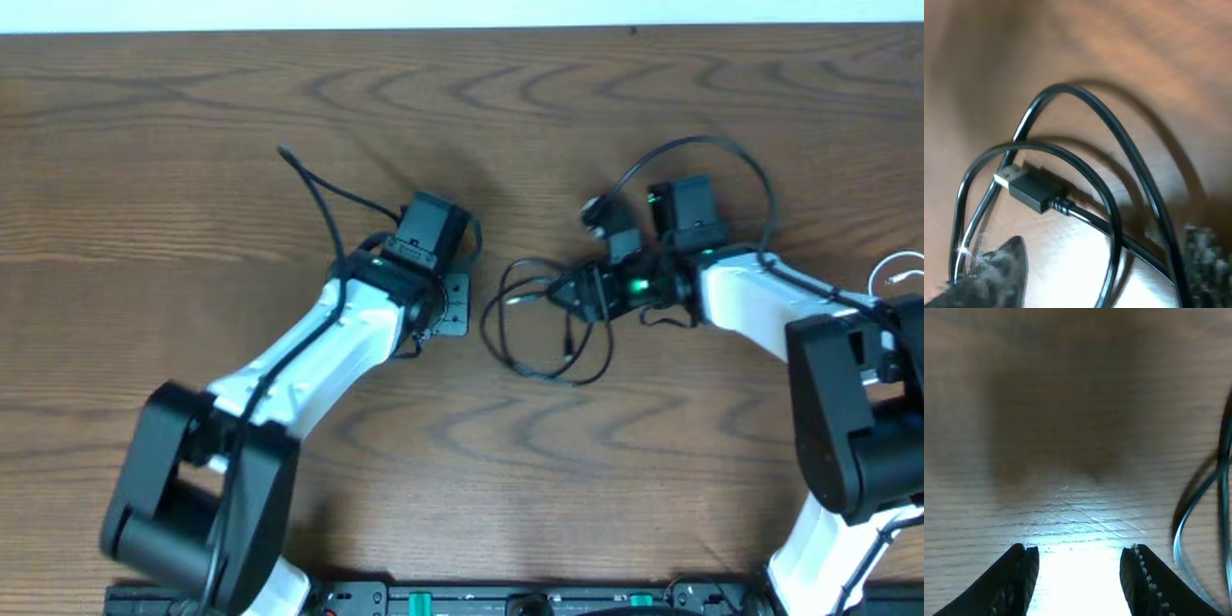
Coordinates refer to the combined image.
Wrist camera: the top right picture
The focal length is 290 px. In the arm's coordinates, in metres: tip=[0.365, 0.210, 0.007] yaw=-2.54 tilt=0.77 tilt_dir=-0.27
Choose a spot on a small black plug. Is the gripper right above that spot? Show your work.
Small black plug: pixel (1033, 190)
Going straight down, the gripper lands at: (1119, 259)
Error right in the image ≈ -0.039 m
Error up in the image ≈ 0.026 m
Image right, in the arm's axes = (cos(yaw), sin(yaw)) = (cos(-2.54), sin(-2.54)) = (-0.824, -0.566)
Image up, in the arm's axes = (-sin(yaw), cos(yaw)) = (0.566, -0.824)
Move = error right × image right + error up × image up = -0.039 × (-0.824, -0.566) + 0.026 × (0.566, -0.824) = (0.047, 0.001) m
Goal = tip + move = (0.365, 0.210) + (0.047, 0.001) = (0.412, 0.211) m
Length of the move = √(0.047² + 0.001²) = 0.047 m
Lined up (within 0.02 m)? 0.047 ≥ 0.02, so no
